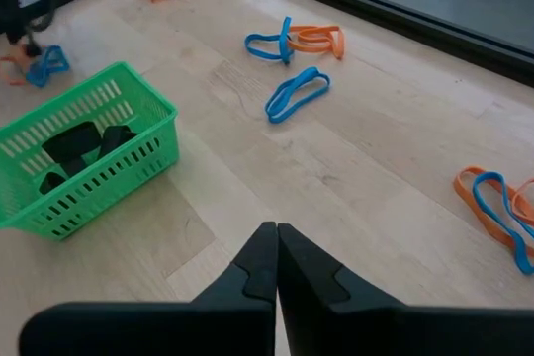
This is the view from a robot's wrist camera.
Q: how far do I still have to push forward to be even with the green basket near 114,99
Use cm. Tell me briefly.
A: 23.0 centimeters from the fingertips.
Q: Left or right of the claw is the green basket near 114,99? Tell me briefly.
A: Left!
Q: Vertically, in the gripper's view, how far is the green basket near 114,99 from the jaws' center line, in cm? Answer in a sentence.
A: Nudge it 1.9 centimeters up.
